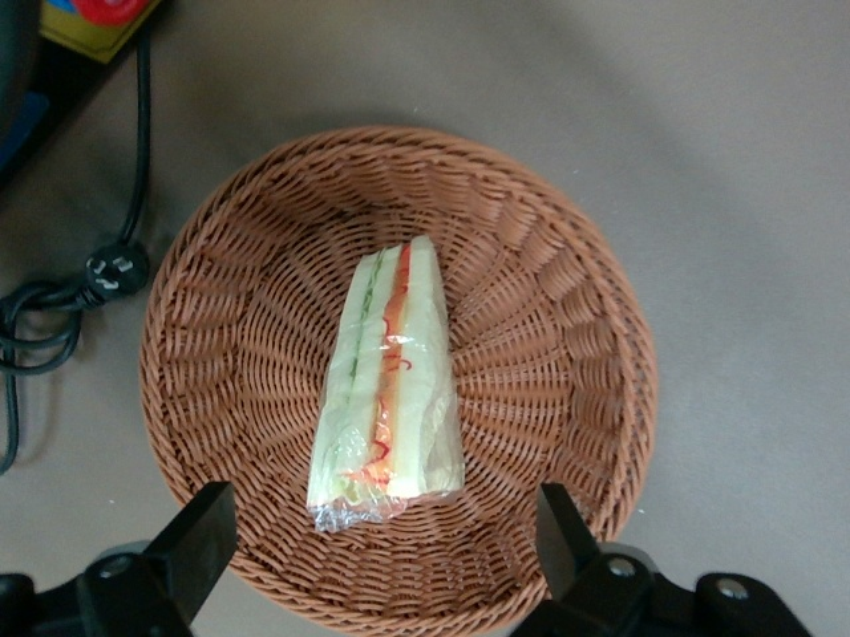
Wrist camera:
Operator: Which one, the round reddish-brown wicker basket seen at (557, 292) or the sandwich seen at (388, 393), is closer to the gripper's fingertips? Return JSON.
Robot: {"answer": "sandwich"}
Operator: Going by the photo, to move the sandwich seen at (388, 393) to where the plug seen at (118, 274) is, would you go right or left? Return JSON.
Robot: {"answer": "left"}
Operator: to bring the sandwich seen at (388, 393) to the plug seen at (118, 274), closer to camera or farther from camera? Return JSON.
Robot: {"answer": "farther"}
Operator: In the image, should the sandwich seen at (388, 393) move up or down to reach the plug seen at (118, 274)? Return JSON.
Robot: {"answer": "up"}
